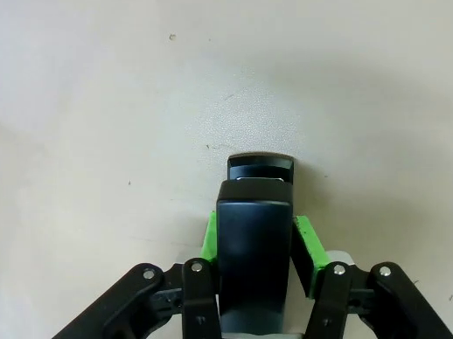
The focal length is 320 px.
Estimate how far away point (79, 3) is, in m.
0.19
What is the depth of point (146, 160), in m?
0.18
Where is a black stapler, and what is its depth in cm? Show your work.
Location: (257, 209)
Endpoints: (217, 243), (290, 243)
Apparent size = 290 - 217 = 73 px
True size ≈ 2.5 cm
Depth = focal length × true size / apparent size = 320 × 2.5 / 73 = 11.0 cm
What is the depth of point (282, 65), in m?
0.15
